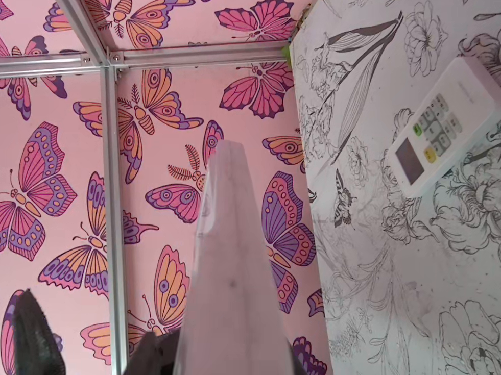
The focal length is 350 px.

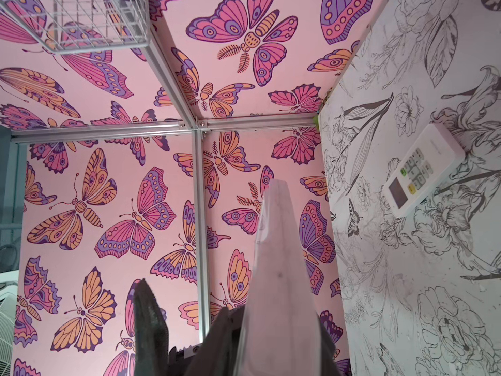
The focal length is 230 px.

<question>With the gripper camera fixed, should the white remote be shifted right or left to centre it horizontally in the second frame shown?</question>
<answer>left</answer>
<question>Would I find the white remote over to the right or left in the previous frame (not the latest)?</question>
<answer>right</answer>
